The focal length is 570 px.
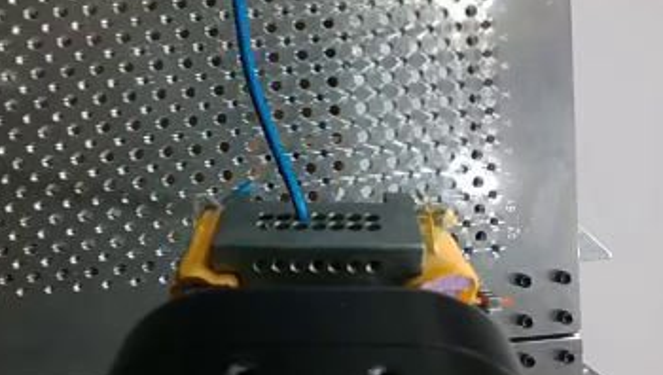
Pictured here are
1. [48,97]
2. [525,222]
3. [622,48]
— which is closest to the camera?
[48,97]

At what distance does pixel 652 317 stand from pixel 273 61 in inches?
14.57

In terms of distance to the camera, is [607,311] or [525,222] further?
[607,311]

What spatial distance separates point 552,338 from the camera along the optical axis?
43.0 cm

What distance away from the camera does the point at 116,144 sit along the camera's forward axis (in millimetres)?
393

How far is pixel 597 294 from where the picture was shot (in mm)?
469

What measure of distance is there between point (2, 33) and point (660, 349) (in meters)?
0.56

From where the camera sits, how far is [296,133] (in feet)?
1.32

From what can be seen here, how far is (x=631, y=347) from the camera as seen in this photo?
0.48m

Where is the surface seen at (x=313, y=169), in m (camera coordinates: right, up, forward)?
(-0.013, 0.013, 0.407)

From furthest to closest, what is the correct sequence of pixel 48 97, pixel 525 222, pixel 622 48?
pixel 622 48 > pixel 525 222 > pixel 48 97

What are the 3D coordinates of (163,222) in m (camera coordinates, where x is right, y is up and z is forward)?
(-0.119, -0.025, 0.400)

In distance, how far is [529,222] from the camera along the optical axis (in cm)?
41.9

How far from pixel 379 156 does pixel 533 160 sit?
0.365ft

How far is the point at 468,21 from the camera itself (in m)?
0.40

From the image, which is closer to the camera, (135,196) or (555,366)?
(135,196)

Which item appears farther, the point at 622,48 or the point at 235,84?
the point at 622,48

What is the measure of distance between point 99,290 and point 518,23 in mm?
352

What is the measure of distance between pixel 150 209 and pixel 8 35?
5.92 inches

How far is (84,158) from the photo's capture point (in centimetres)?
39.3

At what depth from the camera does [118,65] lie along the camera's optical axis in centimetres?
38.8

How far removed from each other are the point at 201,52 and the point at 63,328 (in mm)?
220

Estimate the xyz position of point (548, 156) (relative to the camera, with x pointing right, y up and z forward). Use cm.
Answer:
(15.6, 2.3, 41.6)
